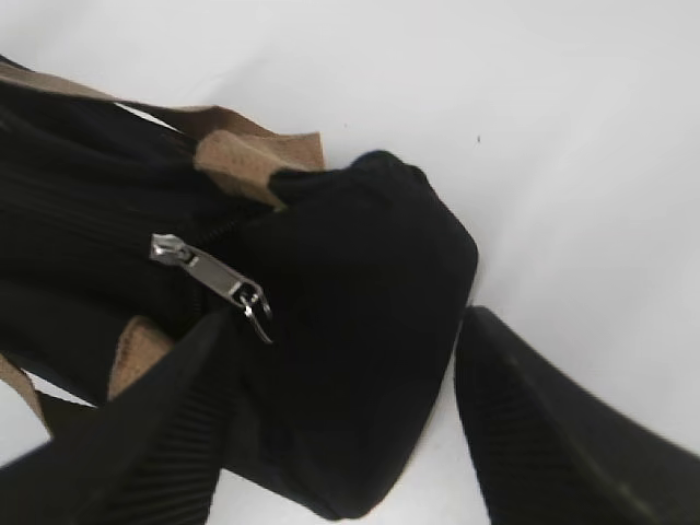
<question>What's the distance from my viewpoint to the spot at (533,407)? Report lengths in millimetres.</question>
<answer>About 81 mm from the camera.</answer>
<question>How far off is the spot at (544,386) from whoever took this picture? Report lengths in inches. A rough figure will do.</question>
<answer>3 in.</answer>
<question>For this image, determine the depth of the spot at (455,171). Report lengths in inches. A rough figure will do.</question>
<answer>Estimated at 12 in.</answer>
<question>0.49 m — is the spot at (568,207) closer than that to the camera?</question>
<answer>yes</answer>
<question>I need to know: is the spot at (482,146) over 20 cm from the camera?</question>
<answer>yes</answer>
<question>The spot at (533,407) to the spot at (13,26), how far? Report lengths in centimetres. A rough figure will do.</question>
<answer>My estimate is 50 cm.</answer>
